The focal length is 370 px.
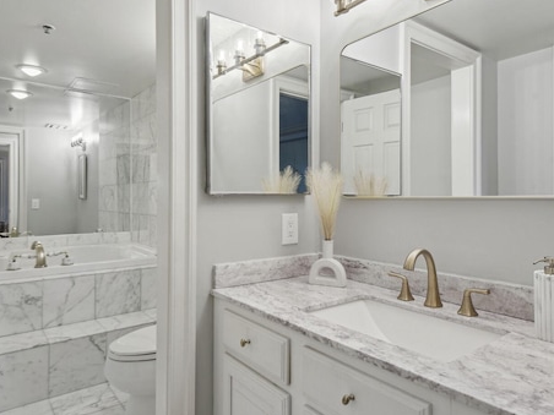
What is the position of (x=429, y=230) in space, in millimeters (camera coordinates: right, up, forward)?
(567, -86, 1420)

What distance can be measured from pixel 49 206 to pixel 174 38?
120 inches

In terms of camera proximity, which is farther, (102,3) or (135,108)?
(135,108)

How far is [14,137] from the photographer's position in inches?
138

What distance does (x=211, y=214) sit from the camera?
144 centimetres

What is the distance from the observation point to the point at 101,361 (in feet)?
8.24

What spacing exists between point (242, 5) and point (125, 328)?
2256mm

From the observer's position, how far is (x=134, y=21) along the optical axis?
2.29m

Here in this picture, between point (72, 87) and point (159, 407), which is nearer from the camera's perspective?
point (159, 407)

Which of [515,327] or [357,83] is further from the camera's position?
[357,83]

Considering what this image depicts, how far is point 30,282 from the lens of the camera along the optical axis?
2499 mm

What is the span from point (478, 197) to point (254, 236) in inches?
32.9

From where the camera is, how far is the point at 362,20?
5.25 feet

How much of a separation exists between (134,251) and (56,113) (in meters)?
1.64

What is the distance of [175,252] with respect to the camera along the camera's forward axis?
134 centimetres

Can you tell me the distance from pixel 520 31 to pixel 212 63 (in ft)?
3.35

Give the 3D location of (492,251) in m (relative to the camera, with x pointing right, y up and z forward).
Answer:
(0.69, -0.14, 1.24)

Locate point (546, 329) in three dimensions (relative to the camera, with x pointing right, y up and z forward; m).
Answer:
(0.67, -0.30, 0.96)

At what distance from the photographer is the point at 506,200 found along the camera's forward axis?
1.21m

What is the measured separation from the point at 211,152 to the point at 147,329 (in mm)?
1402

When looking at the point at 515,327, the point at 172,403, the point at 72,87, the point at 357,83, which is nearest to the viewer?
the point at 515,327

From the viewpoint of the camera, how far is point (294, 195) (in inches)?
66.8

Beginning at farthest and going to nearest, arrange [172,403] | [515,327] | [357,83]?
[357,83] → [172,403] → [515,327]
